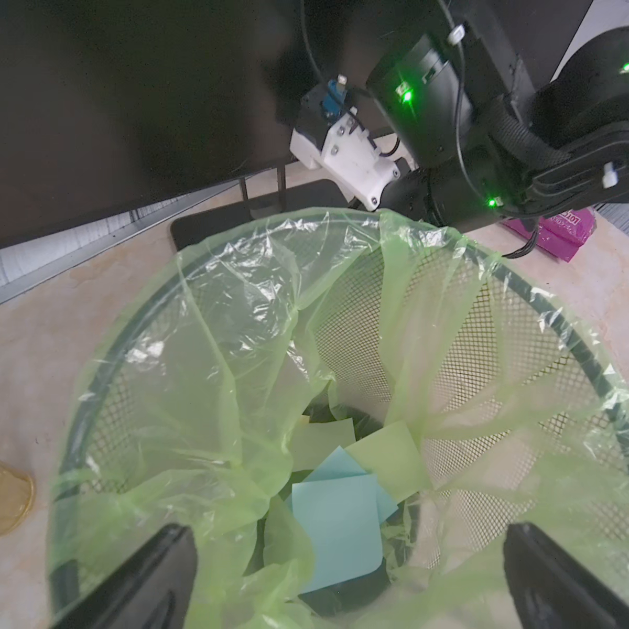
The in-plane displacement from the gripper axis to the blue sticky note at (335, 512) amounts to 0.1 centimeters to the right and 16.5 centimeters down.
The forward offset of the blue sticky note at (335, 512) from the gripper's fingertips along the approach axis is 12.6 centimeters.
